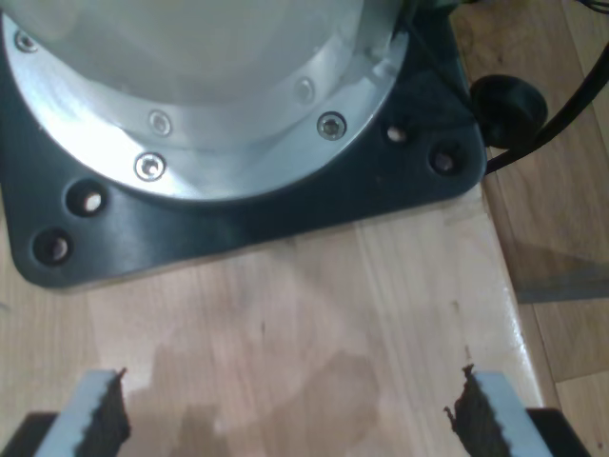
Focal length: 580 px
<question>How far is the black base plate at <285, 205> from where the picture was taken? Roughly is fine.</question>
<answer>18 cm</answer>
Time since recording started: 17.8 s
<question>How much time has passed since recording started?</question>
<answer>17.8 seconds</answer>
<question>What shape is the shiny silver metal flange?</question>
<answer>The shiny silver metal flange is round.</answer>
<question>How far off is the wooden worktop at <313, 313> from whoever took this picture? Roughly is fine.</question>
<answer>18 cm</answer>
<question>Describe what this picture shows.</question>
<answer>A silver metal base is bolted to a dark plate on a light wooden surface, with a black cable to the right and gripper fingers at the bottom corners.</answer>
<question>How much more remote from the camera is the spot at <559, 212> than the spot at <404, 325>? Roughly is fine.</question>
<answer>72 cm</answer>
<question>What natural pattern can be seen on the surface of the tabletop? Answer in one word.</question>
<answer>Grain</answer>
